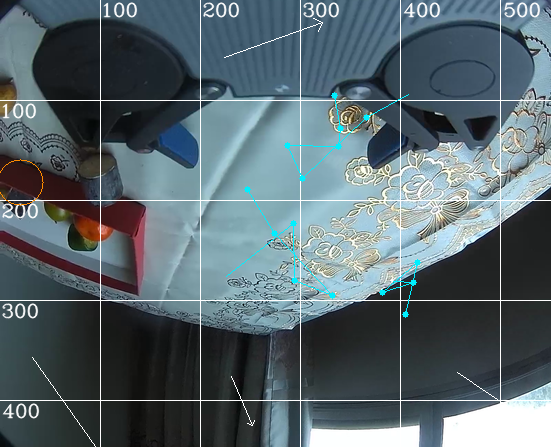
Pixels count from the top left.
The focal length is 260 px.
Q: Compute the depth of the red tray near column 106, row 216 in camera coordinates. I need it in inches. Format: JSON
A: {"answer_in": 7.2}
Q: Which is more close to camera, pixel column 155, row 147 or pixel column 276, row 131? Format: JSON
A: {"answer": "pixel column 155, row 147"}
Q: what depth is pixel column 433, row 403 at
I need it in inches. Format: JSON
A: {"answer_in": 19.0}
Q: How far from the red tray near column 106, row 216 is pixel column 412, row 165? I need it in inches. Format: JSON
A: {"answer_in": 9.8}
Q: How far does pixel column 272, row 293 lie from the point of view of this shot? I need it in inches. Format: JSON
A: {"answer_in": 14.7}
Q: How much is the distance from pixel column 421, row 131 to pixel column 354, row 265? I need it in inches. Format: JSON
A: {"answer_in": 9.3}
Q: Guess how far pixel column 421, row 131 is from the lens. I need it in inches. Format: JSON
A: {"answer_in": 3.1}
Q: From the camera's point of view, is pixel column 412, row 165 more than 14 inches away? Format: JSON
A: {"answer": false}
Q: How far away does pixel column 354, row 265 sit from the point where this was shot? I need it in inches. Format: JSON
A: {"answer_in": 11.7}
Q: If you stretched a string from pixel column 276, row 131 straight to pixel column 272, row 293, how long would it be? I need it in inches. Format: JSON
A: {"answer_in": 10.8}
